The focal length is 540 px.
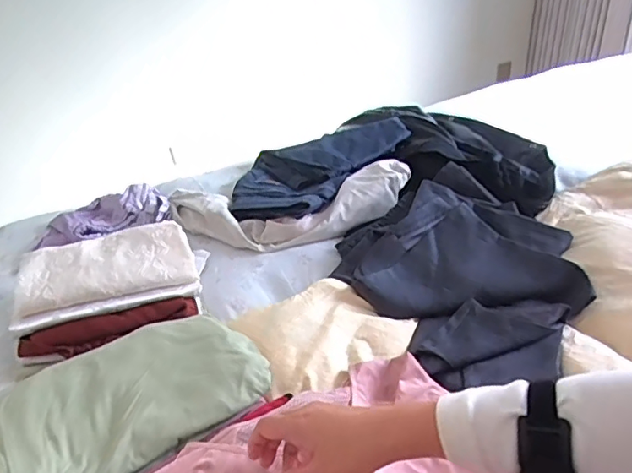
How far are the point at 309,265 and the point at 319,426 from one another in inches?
18.33

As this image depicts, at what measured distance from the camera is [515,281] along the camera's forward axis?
0.794m

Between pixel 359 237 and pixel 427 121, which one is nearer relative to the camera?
pixel 359 237

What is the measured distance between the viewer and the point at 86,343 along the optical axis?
0.764 m

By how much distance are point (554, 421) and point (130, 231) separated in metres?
0.684

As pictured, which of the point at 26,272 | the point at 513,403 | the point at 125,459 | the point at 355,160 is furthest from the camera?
the point at 355,160

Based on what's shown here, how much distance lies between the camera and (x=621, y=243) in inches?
32.65

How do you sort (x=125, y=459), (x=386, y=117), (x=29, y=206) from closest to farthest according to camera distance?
(x=125, y=459), (x=386, y=117), (x=29, y=206)

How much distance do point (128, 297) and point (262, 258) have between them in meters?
0.244

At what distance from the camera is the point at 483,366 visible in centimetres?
69.5

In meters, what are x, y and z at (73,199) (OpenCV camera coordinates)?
(-1.059, -0.161, 2.348)

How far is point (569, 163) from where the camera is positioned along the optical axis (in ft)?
7.087

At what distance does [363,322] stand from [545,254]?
12.00 inches

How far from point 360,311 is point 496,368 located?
20.5 centimetres

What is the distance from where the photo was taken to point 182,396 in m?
0.619

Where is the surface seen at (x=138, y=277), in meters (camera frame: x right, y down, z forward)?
(-0.261, 0.060, 0.791)

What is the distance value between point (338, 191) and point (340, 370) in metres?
0.422

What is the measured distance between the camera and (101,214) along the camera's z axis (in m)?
1.082

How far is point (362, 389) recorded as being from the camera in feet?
2.167

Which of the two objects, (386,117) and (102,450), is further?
(386,117)

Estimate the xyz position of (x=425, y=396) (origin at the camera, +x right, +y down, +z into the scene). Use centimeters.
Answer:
(13.3, 19.4, 65.1)

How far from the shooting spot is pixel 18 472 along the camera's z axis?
0.532m

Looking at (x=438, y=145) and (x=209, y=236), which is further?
(x=438, y=145)
